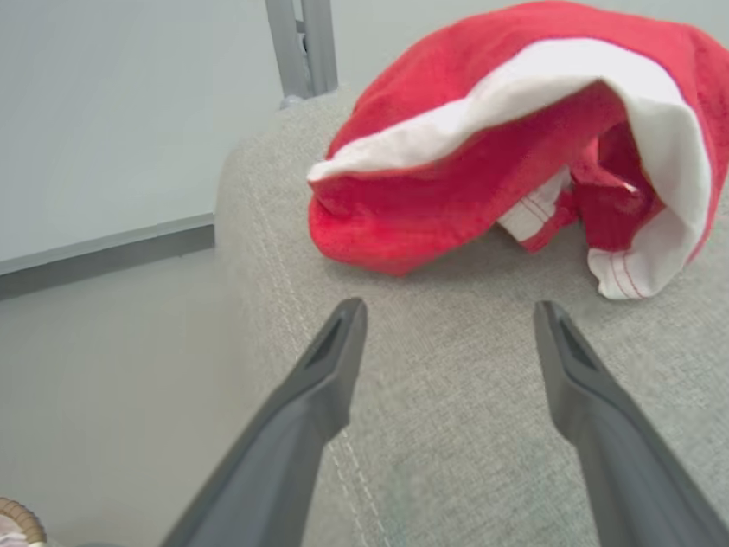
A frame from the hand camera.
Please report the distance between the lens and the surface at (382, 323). roughly 200 millimeters
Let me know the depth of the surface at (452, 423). roughly 161 millimeters
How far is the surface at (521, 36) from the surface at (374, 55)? roughly 536 millimeters
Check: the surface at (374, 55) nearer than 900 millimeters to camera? yes
